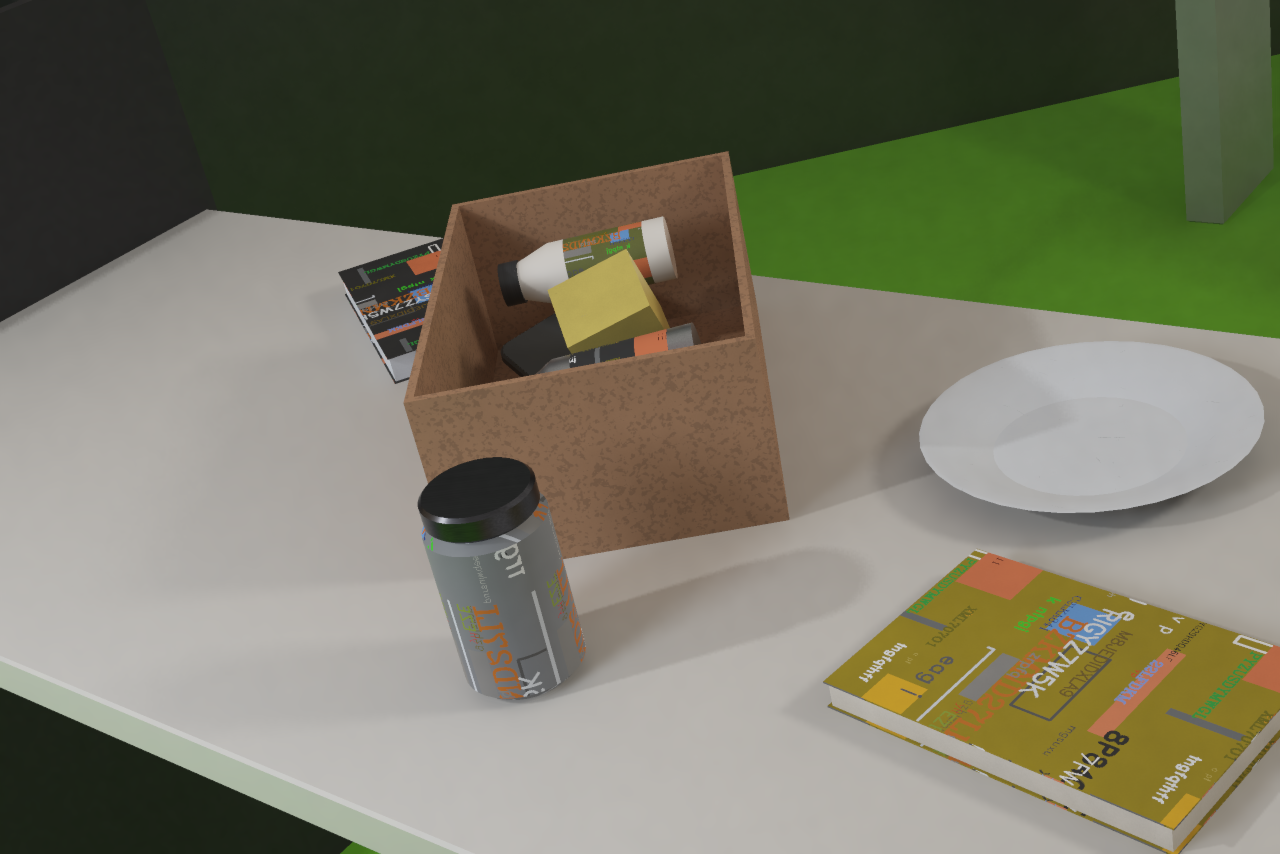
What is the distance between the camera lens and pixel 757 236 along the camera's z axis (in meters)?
3.31

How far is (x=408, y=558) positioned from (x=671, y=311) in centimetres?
31.4

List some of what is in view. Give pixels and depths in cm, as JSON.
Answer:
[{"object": "bottle", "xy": [585, 254], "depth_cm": 114.9}, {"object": "plate", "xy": [1091, 427], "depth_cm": 101.3}]

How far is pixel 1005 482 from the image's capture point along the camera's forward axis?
38.38 inches

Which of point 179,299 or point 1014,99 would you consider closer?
point 179,299

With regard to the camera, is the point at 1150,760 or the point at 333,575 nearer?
the point at 1150,760

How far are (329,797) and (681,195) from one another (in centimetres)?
52.9

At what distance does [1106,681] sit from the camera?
0.80 metres

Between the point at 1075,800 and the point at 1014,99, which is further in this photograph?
the point at 1014,99

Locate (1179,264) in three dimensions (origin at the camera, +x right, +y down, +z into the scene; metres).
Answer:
(0.898, -0.270, 2.852)

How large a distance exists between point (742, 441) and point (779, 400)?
0.16 metres

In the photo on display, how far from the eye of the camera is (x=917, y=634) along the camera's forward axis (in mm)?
855

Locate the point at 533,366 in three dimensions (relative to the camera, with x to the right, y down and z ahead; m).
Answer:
(-0.070, -0.040, 1.131)

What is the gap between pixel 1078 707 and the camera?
2.571ft

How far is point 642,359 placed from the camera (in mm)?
948

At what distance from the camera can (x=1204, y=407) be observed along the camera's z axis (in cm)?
99.5

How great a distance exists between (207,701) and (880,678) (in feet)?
1.25

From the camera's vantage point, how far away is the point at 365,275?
4.615 feet
